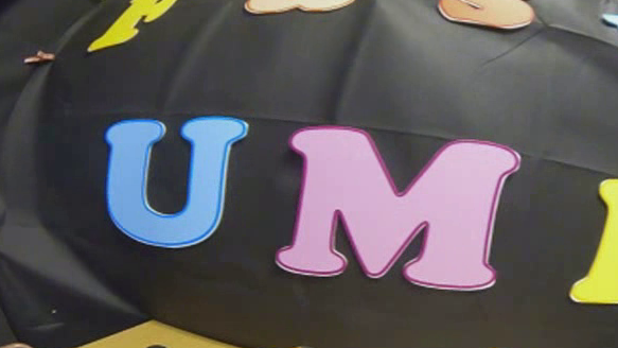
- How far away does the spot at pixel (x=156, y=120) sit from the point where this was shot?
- The spot at pixel (x=156, y=120) sits about 61.2 centimetres away.
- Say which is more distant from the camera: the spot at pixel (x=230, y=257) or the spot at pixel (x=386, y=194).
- It's the spot at pixel (x=230, y=257).
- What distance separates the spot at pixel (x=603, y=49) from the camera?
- It's about 38.6 centimetres away.
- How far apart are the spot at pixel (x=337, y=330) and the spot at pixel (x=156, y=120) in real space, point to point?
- I get 60.9 centimetres.
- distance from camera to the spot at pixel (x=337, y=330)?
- Roughly 51.5 centimetres.
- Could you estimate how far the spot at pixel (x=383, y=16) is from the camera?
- Approximately 51.9 centimetres.
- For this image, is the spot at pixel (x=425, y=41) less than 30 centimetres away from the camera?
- No
